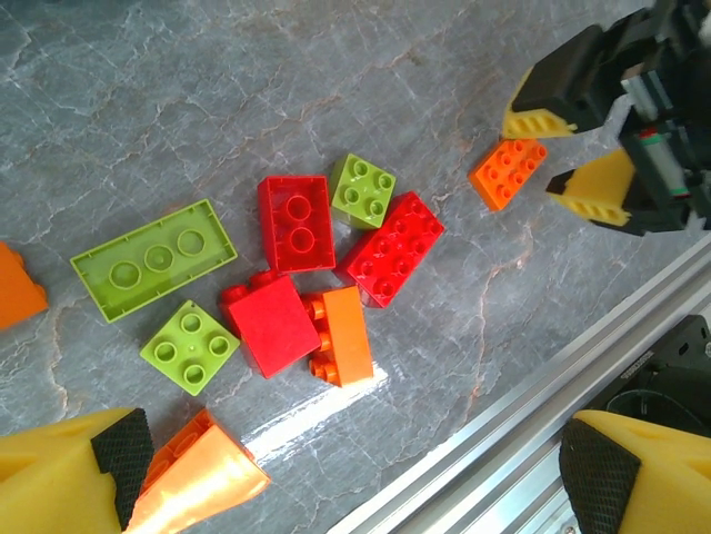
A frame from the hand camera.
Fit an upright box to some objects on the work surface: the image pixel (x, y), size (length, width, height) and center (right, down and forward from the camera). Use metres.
orange toy brick: [343, 357], [0.046, 0.026, 0.032], [-0.013, 0.035, 0.229] m
red toy brick: [294, 211], [0.048, 0.034, 0.023], [-0.033, -0.021, 0.227] m

